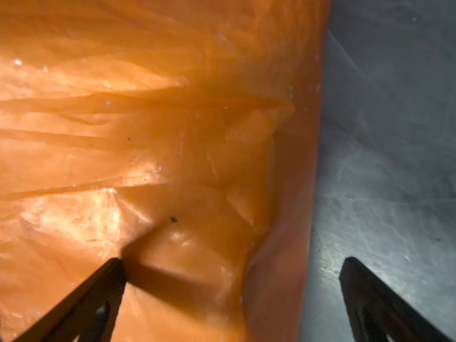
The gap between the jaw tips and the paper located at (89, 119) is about 75 millimetres.
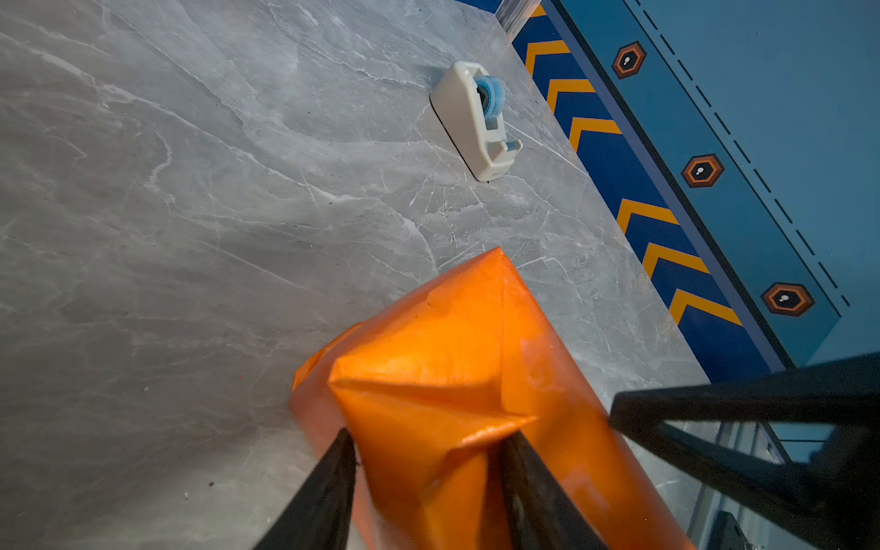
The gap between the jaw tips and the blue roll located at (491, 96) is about 329 millimetres.
